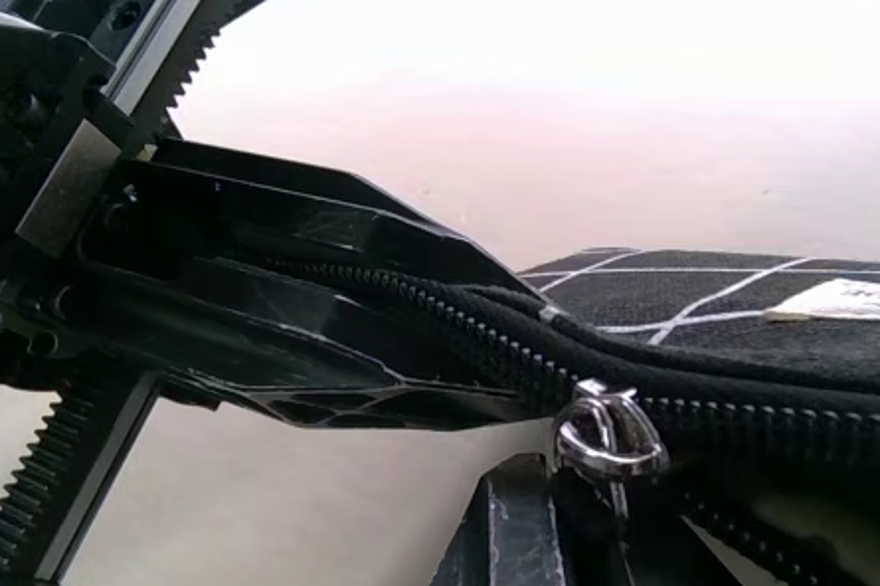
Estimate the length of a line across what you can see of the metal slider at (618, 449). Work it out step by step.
Real size ≈ 1.1 cm
Edge pixels: (569, 404), (648, 476)
Apparent size = √((648 − 569)² + (476 − 404)²) = 107 px
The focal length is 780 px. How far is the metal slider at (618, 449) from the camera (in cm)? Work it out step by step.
Distance = focal length × real size / apparent size = 780 × 1.1 / 107 = 8.0 cm
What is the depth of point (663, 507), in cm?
7.7
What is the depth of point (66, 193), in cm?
10.4
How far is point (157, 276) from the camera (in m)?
0.112
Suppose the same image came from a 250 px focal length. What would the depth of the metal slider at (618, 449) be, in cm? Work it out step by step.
Distance = focal length × real size / apparent size = 250 × 1.1 / 107 = 2.6 cm
